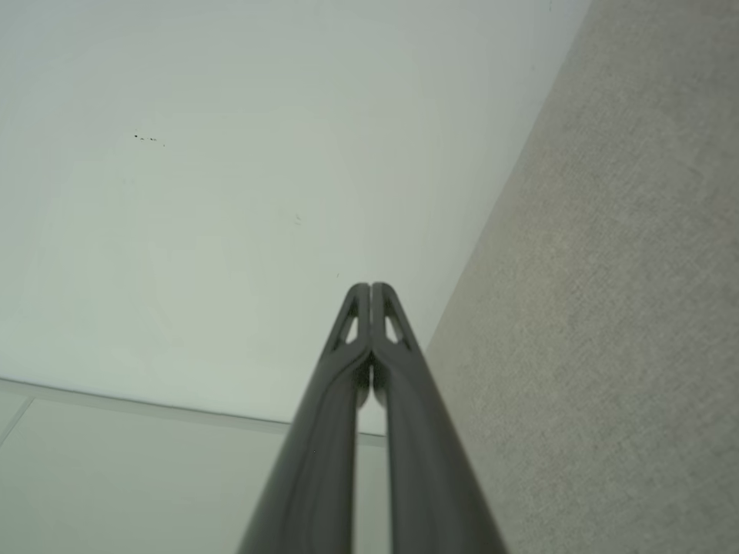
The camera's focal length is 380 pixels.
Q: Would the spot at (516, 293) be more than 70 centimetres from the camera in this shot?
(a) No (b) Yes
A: (a) No
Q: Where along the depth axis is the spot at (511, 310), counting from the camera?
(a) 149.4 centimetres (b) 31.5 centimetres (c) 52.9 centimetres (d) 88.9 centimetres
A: (b) 31.5 centimetres
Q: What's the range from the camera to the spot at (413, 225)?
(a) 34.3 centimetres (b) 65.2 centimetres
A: (b) 65.2 centimetres
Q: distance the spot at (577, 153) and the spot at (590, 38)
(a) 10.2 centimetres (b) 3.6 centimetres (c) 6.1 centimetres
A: (a) 10.2 centimetres
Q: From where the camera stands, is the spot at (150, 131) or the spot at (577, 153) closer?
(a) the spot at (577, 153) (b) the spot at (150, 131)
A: (a) the spot at (577, 153)
